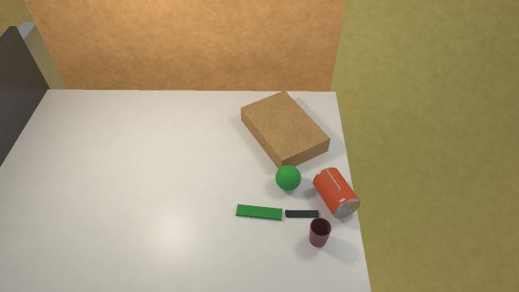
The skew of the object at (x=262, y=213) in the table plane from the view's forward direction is 84 deg.
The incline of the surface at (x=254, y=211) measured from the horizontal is 1 deg.
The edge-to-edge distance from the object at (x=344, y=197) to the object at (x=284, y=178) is 0.03 metres.
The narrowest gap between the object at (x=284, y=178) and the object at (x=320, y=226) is 0.11 metres.
